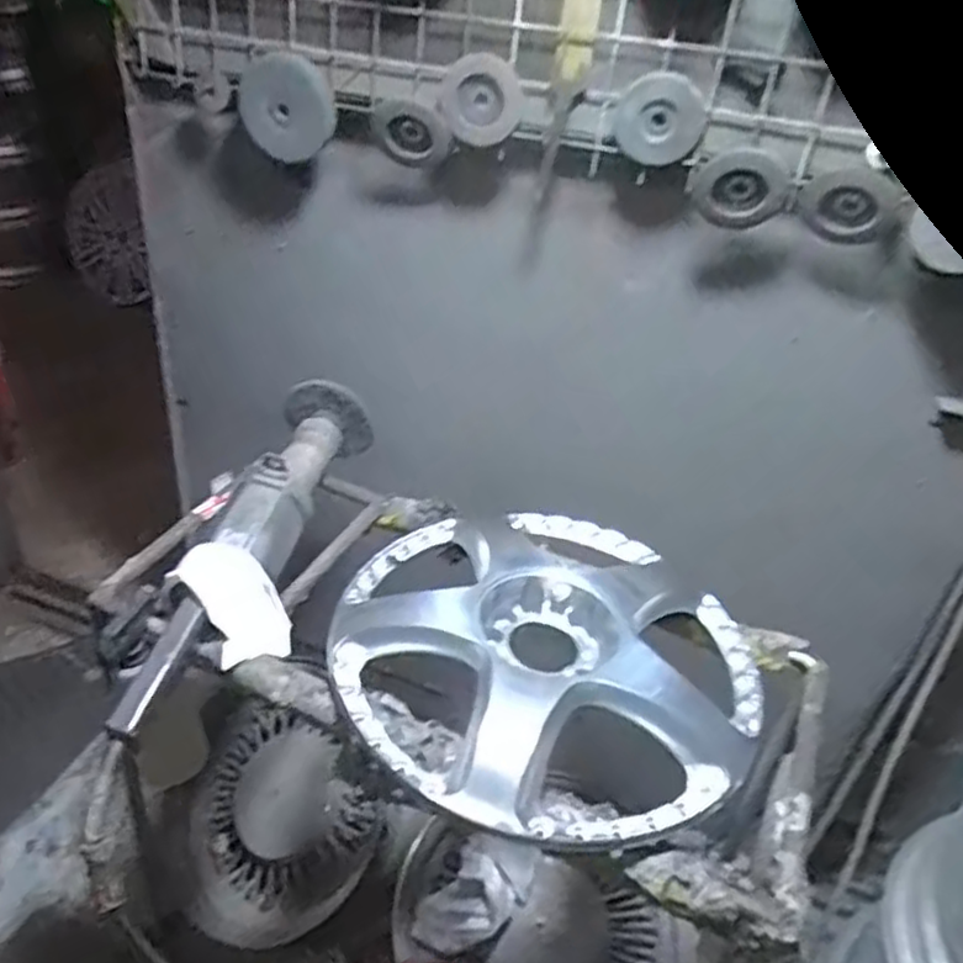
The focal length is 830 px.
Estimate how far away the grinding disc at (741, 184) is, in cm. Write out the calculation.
Opposite edges: (691, 188), (791, 188)
Physical size ≈ 10.9 cm
Size in pixels = 791 - 691 = 100 px
Depth = focal length · physical size / size in pixels = 830 · 10.9 / 100 = 90.5 cm
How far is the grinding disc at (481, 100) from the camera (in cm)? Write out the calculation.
Opposite edges: (481, 52), (481, 148)
Physical size ≈ 11.3 cm
Size in pixels = 148 - 52 = 96 px
Depth = focal length · physical size / size in pixels = 830 · 11.3 / 96 = 97.7 cm
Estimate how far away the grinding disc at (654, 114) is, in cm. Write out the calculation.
Opposite edges: (659, 71), (659, 168)
Physical size ≈ 10.6 cm
Size in pixels = 168 - 71 = 97 px
Depth = focal length · physical size / size in pixels = 830 · 10.6 / 97 = 90.7 cm
